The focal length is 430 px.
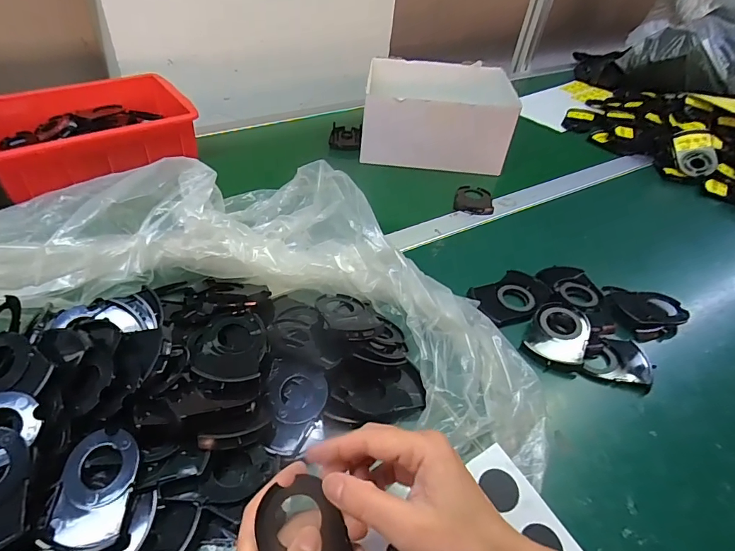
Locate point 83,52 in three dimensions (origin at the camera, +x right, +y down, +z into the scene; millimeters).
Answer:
(-885, -693, 1255)

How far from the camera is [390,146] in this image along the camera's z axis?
27.70 inches

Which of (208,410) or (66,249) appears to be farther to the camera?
(66,249)

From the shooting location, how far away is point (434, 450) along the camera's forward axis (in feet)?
0.85

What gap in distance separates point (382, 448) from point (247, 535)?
98mm

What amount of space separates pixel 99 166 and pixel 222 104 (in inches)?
23.24

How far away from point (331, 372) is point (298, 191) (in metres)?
0.25

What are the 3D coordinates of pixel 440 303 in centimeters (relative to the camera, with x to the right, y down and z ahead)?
(7.4, 2.9, 45.0)

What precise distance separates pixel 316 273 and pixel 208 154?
37.0 cm

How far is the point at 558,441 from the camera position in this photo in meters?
0.39

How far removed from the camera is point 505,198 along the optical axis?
2.261 feet

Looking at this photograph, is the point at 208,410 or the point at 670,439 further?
the point at 670,439

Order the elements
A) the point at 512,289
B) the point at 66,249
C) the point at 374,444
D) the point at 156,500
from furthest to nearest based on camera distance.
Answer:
the point at 512,289 → the point at 66,249 → the point at 156,500 → the point at 374,444

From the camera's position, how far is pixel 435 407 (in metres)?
0.37

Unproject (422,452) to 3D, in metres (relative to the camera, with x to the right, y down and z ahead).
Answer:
(0.032, 0.106, 0.258)

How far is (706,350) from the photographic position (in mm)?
489

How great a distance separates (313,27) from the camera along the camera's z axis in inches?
43.75

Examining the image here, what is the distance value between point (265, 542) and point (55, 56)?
1.56 metres

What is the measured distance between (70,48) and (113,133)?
976 millimetres

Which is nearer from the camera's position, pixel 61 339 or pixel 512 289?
pixel 61 339

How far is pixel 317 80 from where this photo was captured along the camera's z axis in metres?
1.18

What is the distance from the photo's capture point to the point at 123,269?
0.42 metres

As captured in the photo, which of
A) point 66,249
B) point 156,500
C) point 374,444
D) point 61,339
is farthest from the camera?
point 66,249
